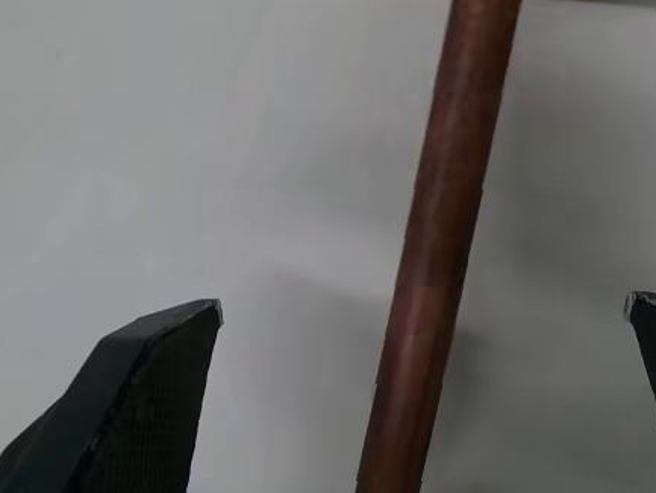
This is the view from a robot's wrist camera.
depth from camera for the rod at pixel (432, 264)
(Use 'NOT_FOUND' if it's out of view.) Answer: 85 mm.
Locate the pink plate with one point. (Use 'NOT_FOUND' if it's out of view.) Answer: NOT_FOUND
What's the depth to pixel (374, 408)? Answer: 92 mm.
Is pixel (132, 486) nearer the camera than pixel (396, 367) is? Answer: Yes.
